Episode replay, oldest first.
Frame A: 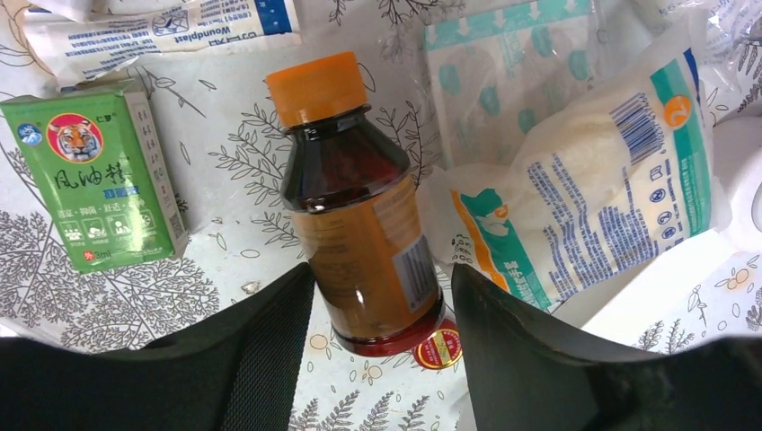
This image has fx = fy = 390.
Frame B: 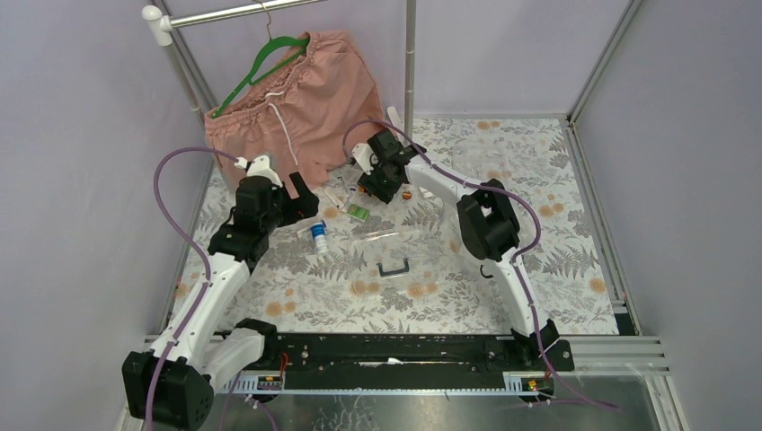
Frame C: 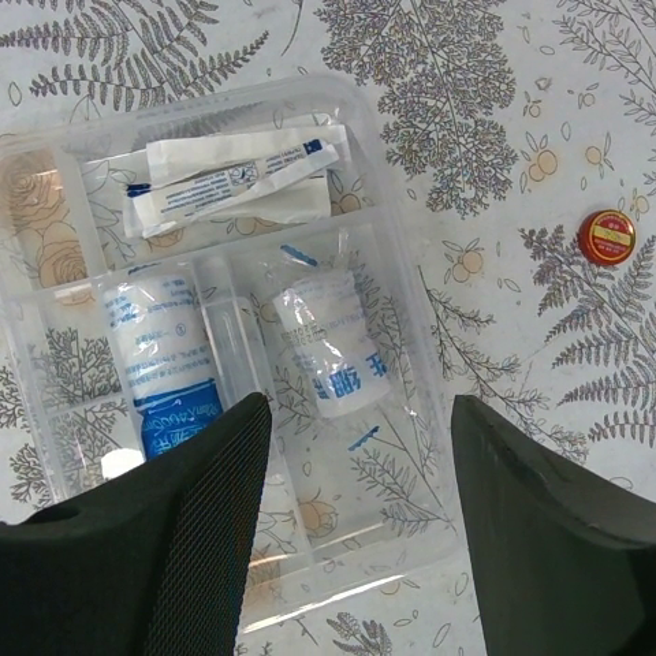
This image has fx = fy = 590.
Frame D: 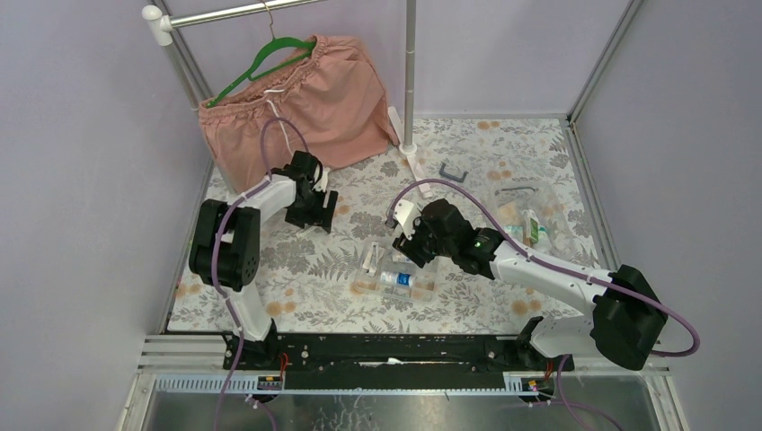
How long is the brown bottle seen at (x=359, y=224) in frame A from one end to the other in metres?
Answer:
0.089 metres.
